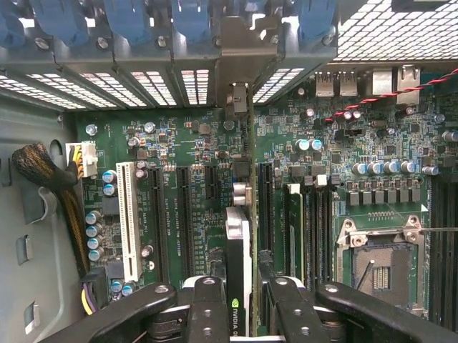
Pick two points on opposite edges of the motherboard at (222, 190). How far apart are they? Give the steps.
Actual size ≈ 27.7 cm
Endpoints: (82, 183), (430, 201)
Size in the image = √((430 − 82)² + (201 − 183)²) = 348 px
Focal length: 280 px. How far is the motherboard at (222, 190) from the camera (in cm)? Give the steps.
Distance from the camera = focal length × actual size / size in the image = 280 × 27.7 / 348 = 22.3 cm
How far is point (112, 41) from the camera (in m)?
0.098
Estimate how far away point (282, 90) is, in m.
0.164
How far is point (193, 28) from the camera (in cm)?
9.3
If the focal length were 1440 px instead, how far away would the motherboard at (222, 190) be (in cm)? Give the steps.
Distance from the camera = focal length × actual size / size in the image = 1440 × 27.7 / 348 = 114.6 cm
